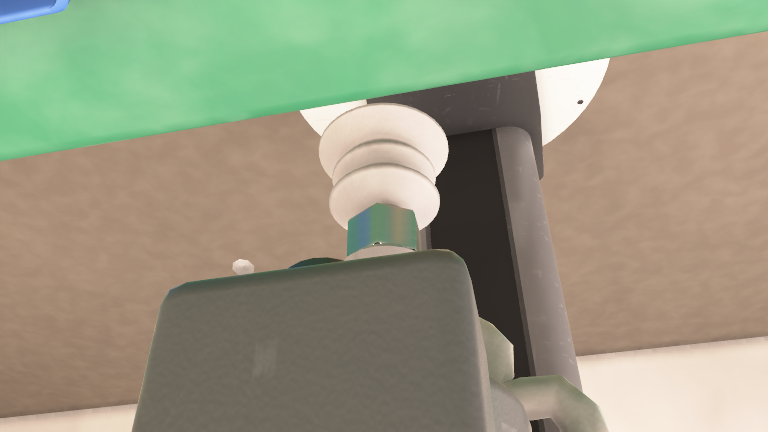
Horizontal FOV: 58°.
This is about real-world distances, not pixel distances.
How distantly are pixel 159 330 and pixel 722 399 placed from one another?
83.90 inches

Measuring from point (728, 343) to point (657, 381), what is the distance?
0.783ft

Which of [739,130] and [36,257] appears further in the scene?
[36,257]

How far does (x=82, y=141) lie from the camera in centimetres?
29.9

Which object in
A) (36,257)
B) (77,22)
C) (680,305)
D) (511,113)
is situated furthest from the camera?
(680,305)

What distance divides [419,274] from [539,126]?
96.4 cm

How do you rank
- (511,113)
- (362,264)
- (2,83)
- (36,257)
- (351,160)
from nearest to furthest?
1. (362,264)
2. (351,160)
3. (2,83)
4. (511,113)
5. (36,257)

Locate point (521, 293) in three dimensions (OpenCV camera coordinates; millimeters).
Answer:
(161, 90, 818)

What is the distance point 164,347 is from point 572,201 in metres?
1.53

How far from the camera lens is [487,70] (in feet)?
0.89

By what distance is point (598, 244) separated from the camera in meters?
1.65

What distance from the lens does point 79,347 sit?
6.574 ft

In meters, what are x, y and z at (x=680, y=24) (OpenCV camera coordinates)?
(0.108, -0.070, 0.255)

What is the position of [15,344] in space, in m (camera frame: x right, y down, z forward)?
(-1.045, 0.364, 1.986)

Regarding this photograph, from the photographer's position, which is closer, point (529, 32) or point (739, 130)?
point (529, 32)

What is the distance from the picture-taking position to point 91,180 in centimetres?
146.3

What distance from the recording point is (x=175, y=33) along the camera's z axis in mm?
256

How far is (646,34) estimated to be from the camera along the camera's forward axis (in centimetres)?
25.9

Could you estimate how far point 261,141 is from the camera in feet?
4.53

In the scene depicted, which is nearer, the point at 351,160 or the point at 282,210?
the point at 351,160

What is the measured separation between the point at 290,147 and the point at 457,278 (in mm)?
1351

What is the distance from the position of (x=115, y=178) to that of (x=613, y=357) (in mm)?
1454

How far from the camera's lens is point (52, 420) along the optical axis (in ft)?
7.61
